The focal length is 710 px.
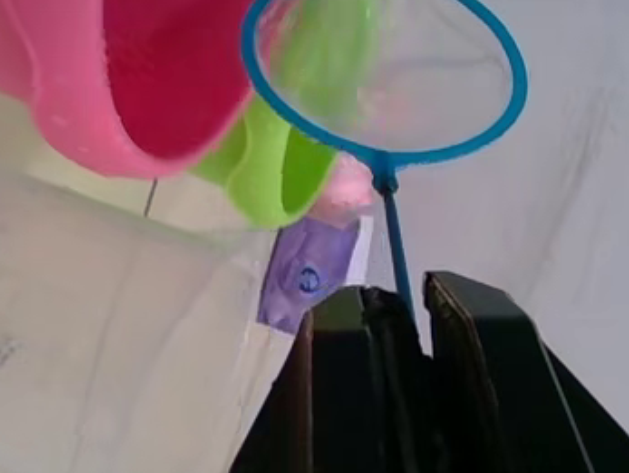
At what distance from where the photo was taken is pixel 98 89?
0.479 ft

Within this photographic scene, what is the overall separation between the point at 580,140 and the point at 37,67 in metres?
0.597

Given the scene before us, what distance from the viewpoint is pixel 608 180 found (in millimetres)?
654

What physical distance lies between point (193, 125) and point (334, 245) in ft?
1.245

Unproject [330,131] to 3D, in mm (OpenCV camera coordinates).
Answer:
(4, -24, 164)

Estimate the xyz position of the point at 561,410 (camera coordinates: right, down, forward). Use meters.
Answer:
(0.023, 0.016, 0.063)

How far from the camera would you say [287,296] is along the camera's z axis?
1.883ft

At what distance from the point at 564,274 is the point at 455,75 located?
0.528m

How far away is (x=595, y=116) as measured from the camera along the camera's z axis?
0.652 m

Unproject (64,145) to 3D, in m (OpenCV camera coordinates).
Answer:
(-0.058, -0.021, 0.167)

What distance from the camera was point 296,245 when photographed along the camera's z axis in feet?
1.870

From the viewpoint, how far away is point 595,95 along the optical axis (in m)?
0.651

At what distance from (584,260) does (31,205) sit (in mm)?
568

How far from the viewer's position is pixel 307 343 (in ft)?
0.242

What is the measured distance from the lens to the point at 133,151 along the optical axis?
0.173 m

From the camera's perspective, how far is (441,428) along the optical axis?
6.9 cm
